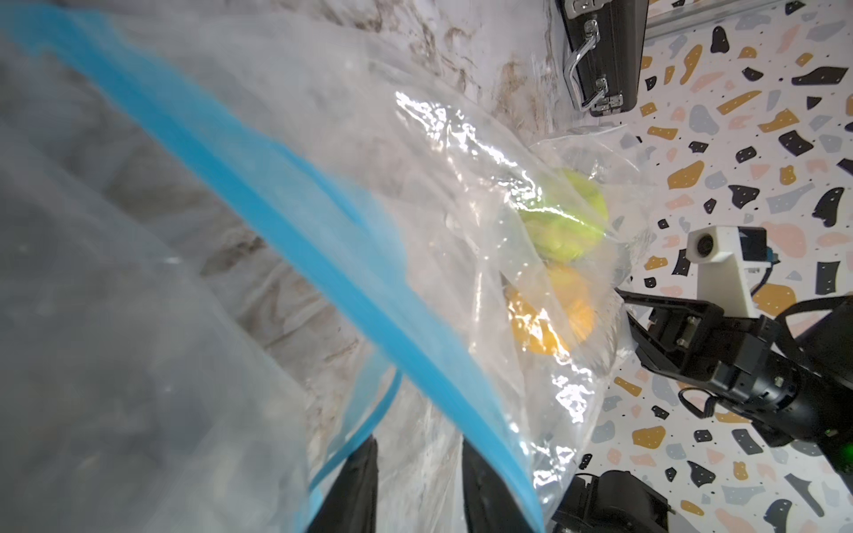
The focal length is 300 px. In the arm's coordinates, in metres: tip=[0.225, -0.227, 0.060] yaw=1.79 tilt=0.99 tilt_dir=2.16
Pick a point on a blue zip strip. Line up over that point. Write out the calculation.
Blue zip strip: at (75, 34)
Spot straight below the gripper: (327, 398)
Offset right in the image ≈ -0.055 m
Offset up in the image ≈ 0.100 m
Image right, in the arm's axes = (cos(yaw), sin(yaw)) = (cos(1.79), sin(1.79)) = (-0.217, 0.976)
Image up, in the arm's axes = (-sin(yaw), cos(yaw)) = (-0.976, -0.217)
Move = offset right * image right + offset up * image up = -0.055 * (-0.217, 0.976) + 0.100 * (-0.976, -0.217) = (-0.086, -0.075) m
Target = tip + move = (0.225, -0.227) + (-0.086, -0.075) = (0.139, -0.302) m
Distance to move = sqrt((-0.086)^2 + (-0.075)^2) = 0.114 m
Lined up before moving (within 0.02 m)? 0.114 >= 0.02, so no
